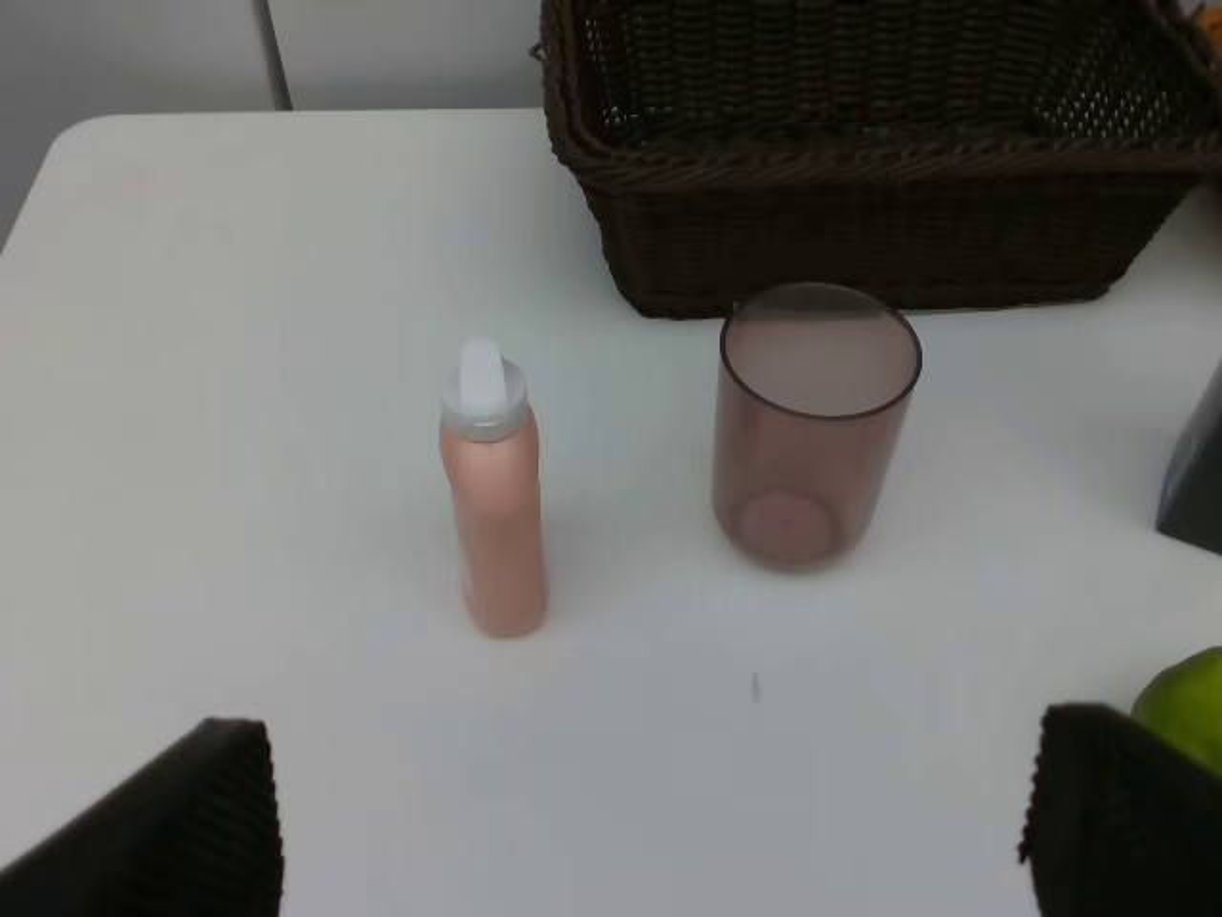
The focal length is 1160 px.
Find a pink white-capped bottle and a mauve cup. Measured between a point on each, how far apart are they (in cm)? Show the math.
Pink white-capped bottle: at (495, 499), depth ≈ 38.2 cm
Mauve cup: at (810, 425), depth ≈ 38.3 cm
Offset across the image ≈ 10.7 cm
Depth offset = 38.3 - 38.2 = 0.1 cm
Distance = √(offset across the image² + depth offset²) = √(10.7² + 0.1²) = 10.7 cm
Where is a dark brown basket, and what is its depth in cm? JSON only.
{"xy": [862, 172], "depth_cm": 46.4}
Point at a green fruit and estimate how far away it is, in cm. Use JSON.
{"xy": [1188, 700], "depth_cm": 36.5}
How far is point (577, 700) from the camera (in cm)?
42.4
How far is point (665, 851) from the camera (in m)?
0.387
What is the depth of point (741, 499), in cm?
43.5
